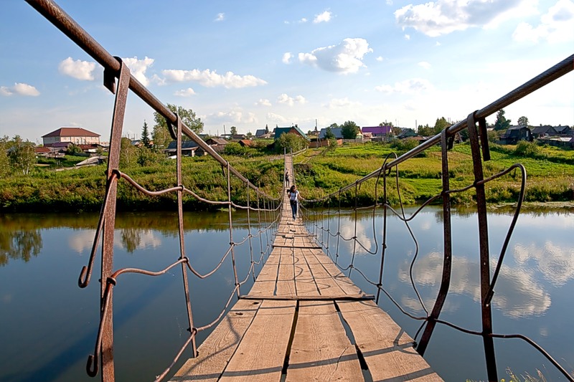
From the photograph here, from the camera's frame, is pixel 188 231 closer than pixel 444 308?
No

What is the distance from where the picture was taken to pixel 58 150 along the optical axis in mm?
44094

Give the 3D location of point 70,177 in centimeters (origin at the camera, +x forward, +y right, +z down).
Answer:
(2052, -1076, -68)

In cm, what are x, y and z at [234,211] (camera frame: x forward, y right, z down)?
(1628, -208, 79)

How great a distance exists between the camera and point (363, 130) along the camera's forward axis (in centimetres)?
5019

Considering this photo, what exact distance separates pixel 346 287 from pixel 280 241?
232 cm

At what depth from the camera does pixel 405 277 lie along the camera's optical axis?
7.34 m

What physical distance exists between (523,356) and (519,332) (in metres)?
0.71

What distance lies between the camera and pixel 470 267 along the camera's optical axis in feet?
25.0

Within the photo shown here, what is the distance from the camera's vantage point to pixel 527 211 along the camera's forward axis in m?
14.1

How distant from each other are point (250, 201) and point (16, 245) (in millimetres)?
8670

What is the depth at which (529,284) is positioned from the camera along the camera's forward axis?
6676 mm

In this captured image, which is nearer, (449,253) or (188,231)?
(449,253)

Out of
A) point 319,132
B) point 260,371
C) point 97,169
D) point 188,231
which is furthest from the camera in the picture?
point 319,132

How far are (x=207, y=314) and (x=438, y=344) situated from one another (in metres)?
3.21

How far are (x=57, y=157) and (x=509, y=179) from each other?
35753mm

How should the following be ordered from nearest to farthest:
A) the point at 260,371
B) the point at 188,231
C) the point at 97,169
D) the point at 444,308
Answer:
the point at 260,371, the point at 444,308, the point at 188,231, the point at 97,169

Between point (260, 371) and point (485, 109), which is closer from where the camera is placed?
point (485, 109)

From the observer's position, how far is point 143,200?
1667cm

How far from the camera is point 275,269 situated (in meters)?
3.10

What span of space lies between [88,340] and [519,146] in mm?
24734

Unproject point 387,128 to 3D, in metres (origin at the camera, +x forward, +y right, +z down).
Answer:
(48.25, 11.71, -7.30)

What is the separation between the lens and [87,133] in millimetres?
62156
